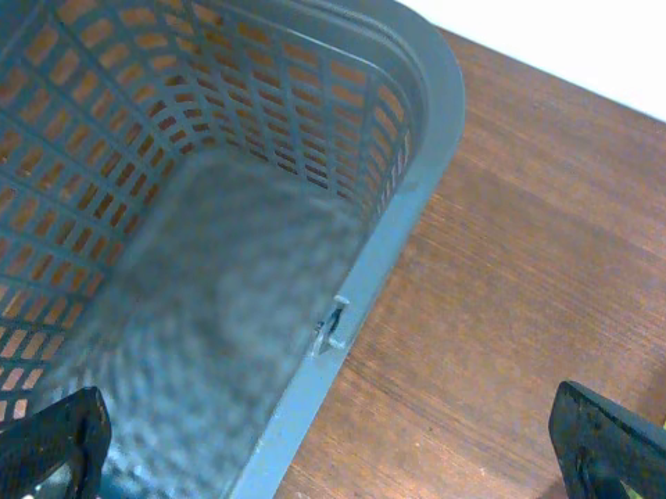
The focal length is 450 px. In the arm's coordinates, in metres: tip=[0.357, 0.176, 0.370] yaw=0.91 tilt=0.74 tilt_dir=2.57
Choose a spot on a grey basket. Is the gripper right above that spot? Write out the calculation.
Grey basket: at (169, 157)
Where the gripper would land: (361, 385)
Error right in the picture ≈ -0.200 m
Error up in the picture ≈ 0.233 m
Picture right, in the arm's axes = (cos(yaw), sin(yaw)) = (cos(0.91), sin(0.91)) = (0.614, 0.790)
Picture up, in the arm's axes = (-sin(yaw), cos(yaw)) = (-0.790, 0.614)
Move = error right × picture right + error up × picture up = -0.200 × (0.614, 0.790) + 0.233 × (-0.790, 0.614) = (-0.307, -0.015) m
Target = tip + move = (0.357, 0.176) + (-0.307, -0.015) = (0.050, 0.161) m
Distance to move = √((-0.307)² + (-0.015)²) = 0.307 m
Lined up (within 0.02 m)? 0.307 ≥ 0.02, so no
